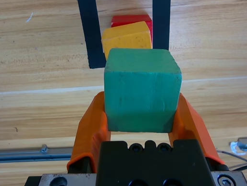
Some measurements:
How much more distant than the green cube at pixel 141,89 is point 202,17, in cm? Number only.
11.1
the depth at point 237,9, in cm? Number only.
20.5
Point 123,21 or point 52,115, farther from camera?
point 52,115
